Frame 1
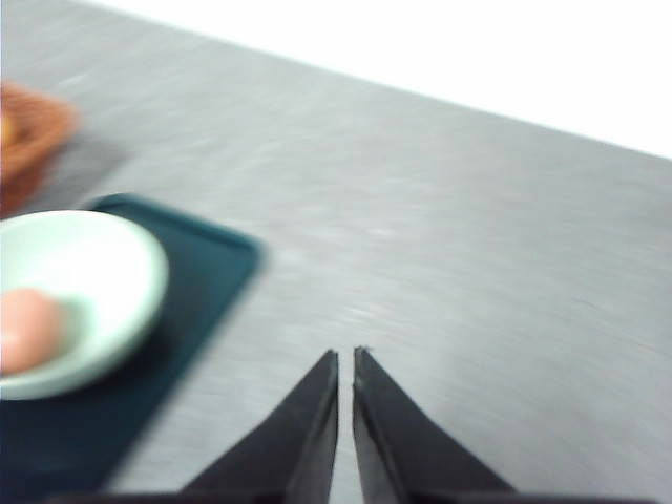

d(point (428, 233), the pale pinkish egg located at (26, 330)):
321 millimetres
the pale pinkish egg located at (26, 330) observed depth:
284 millimetres
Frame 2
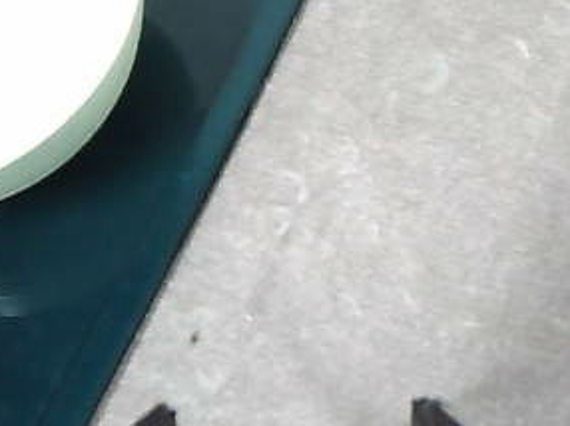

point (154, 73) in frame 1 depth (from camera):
585 millimetres
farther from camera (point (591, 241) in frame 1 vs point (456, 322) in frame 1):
point (591, 241) in frame 1
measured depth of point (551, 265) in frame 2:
275 millimetres
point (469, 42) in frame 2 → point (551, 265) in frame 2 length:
81 millimetres
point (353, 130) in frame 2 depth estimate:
294 millimetres
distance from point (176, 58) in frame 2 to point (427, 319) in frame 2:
120 millimetres
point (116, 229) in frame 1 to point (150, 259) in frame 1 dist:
36 millimetres
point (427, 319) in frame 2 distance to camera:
272 millimetres
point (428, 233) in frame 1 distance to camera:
449 millimetres
